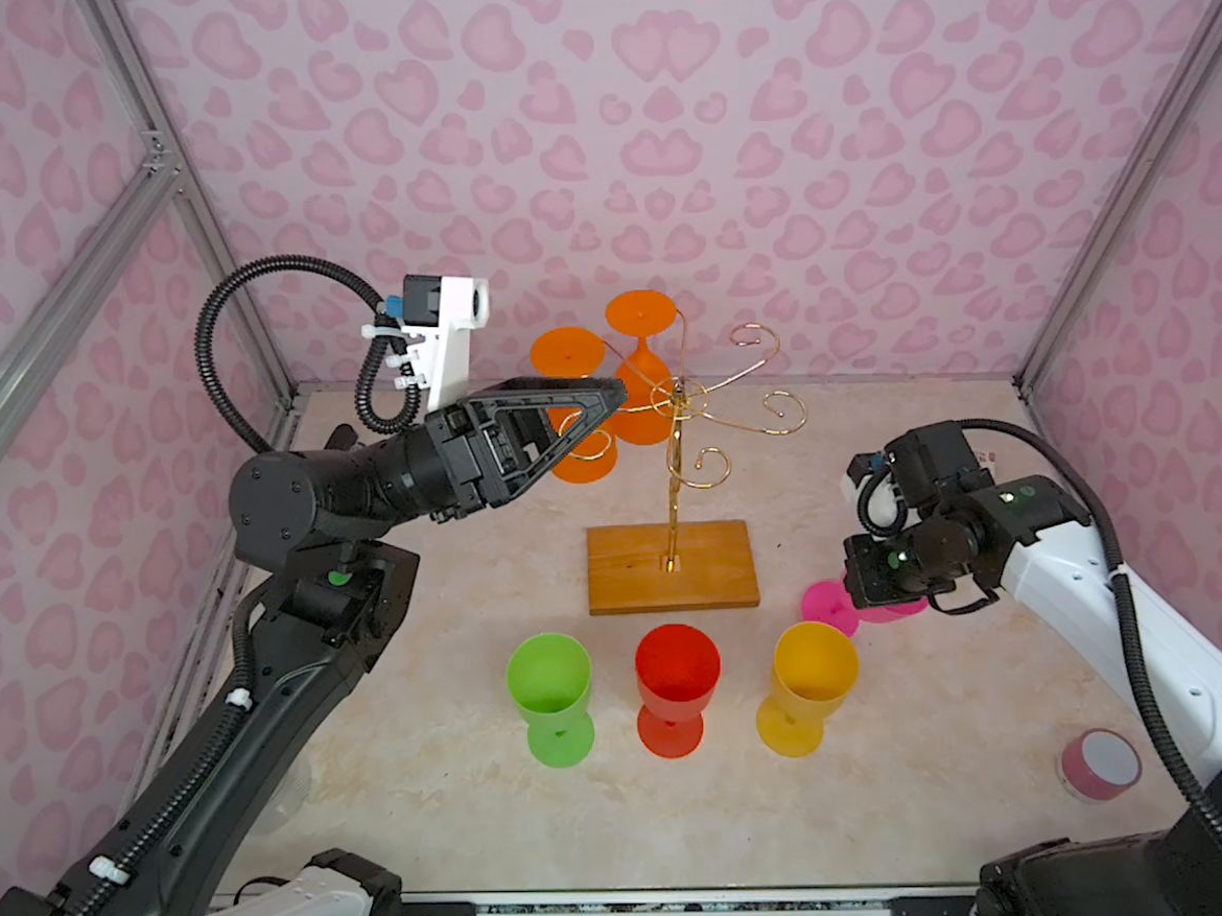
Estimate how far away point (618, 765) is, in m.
0.864
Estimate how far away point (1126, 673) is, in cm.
45.6
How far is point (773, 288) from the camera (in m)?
1.138
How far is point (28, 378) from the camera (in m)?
0.699
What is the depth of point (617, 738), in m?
0.878
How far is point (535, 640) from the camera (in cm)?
77.4
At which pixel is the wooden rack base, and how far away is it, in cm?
(715, 558), 100.4 cm
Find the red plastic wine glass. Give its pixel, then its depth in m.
(679, 666), 0.783 m
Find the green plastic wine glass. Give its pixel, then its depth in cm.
(549, 677), 81.2 cm
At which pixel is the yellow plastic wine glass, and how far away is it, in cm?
(815, 670), 80.9 cm
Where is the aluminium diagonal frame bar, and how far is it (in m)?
(147, 178), 0.900 m
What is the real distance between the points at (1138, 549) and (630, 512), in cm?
66.9
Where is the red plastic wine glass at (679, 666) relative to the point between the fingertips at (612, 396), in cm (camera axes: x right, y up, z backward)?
6.5, -25.0, -30.0
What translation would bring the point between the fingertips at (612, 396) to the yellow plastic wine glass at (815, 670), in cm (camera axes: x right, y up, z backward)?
20.8, -26.1, -32.6
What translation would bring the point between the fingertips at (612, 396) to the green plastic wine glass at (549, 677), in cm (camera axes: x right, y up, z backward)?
-6.7, -26.9, -32.9
